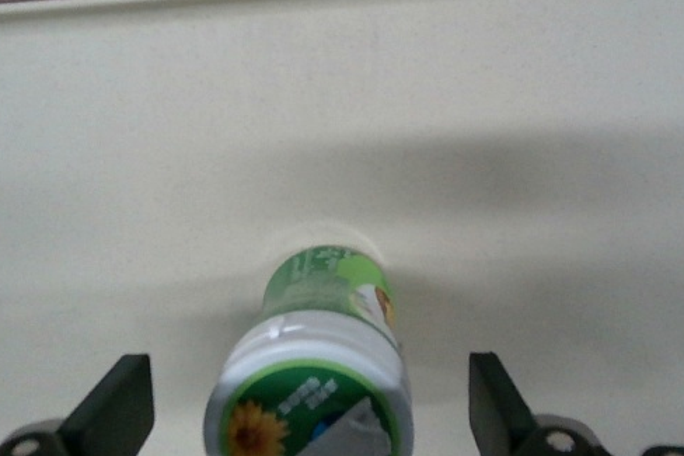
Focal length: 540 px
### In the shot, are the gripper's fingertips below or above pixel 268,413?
above

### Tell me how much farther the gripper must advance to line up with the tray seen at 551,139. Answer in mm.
58 mm

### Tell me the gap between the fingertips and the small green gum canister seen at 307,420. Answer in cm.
2.2 cm

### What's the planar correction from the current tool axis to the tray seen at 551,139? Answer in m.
0.087 m to the right, then 0.059 m up

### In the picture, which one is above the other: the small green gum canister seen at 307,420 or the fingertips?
the fingertips

